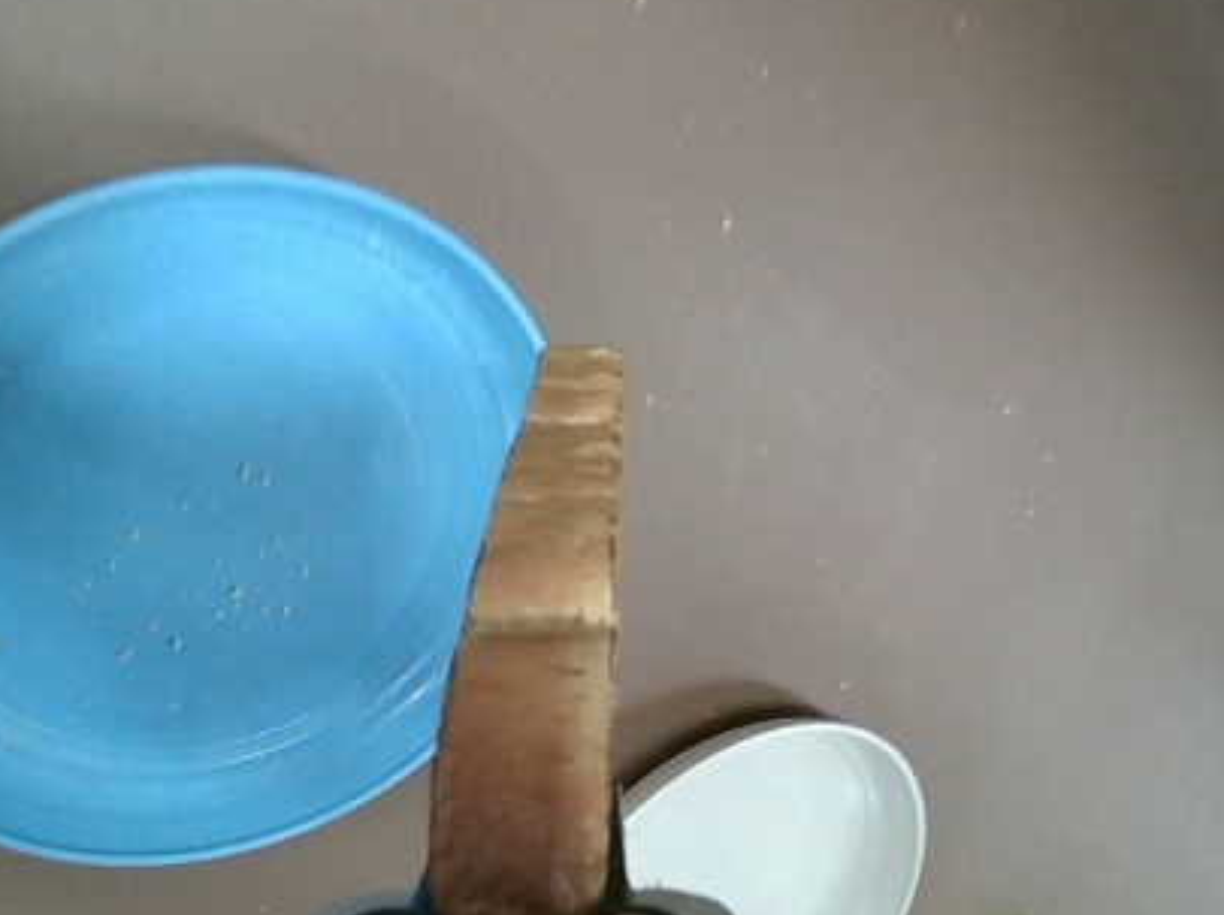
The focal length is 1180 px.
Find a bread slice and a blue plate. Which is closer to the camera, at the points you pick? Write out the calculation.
Bread slice: at (539, 632), depth ≈ 12.9 cm
Blue plate: at (119, 526), depth ≈ 30.8 cm
Depths: 12.9 < 30.8
Closer: bread slice
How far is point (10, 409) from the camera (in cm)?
28.4
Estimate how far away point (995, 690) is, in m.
0.552
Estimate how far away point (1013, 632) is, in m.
0.543
